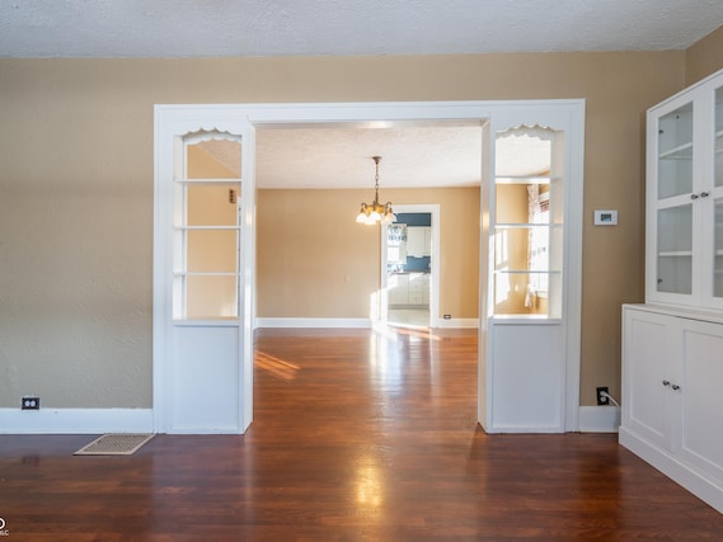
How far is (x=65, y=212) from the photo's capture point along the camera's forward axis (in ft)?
9.27

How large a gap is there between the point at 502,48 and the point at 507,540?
2.85 metres

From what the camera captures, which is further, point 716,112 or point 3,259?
point 3,259

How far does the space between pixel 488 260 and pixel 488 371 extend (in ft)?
2.55

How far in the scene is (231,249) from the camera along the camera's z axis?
5837mm

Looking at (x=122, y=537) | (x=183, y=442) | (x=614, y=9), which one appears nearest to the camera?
(x=122, y=537)

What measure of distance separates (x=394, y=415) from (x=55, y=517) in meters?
2.03

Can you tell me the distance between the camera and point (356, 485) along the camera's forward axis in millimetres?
2051

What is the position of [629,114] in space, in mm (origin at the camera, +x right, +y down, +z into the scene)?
(1875, -1092, 2630)

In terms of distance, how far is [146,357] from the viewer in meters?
2.79

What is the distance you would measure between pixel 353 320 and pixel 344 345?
1.74 metres

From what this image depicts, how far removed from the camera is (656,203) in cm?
238

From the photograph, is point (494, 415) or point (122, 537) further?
point (494, 415)

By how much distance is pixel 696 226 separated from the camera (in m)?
2.08

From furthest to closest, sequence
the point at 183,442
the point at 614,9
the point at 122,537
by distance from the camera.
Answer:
the point at 183,442
the point at 614,9
the point at 122,537

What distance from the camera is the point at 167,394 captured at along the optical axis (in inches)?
109

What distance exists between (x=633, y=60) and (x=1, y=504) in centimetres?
452

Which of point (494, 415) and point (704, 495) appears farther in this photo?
point (494, 415)

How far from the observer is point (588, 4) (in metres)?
2.14

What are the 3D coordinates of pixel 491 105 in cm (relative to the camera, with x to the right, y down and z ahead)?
(91, -115, 267)

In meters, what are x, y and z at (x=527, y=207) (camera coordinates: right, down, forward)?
(2.93, -1.11, 6.68)

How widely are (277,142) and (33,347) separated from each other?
117 inches

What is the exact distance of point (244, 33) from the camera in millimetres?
2472
